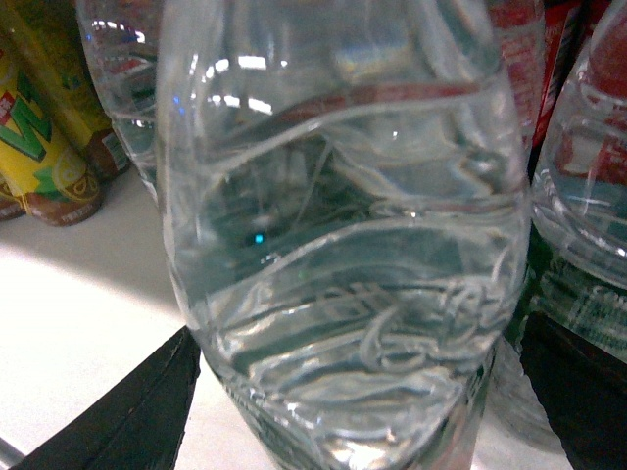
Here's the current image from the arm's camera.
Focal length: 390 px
1. I want to know how far point x=28, y=264 is from the camera.
About 330 millimetres
2. which is deeper point x=7, y=318 or point x=587, y=436
Point x=7, y=318
3. Find which of point x=58, y=70 and point x=578, y=341 lies farther from the camera.
Point x=58, y=70
4. what's the real distance point x=578, y=341 to point x=7, y=318
About 356 millimetres
5. Find the distance between point x=32, y=176 and the camera.
About 321 millimetres
6. how far away is point x=36, y=270 from the camera in this shot
About 324 millimetres
